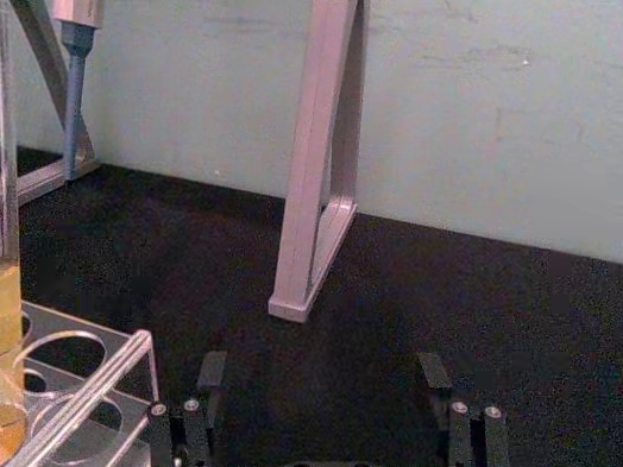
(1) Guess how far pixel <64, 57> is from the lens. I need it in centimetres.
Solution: 44.4 centimetres
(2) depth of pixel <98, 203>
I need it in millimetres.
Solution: 421 millimetres
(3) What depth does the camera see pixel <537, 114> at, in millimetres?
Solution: 374 millimetres
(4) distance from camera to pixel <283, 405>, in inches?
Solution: 9.8 inches
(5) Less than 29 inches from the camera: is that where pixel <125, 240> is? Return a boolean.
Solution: true
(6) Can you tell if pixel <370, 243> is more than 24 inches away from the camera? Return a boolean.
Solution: false
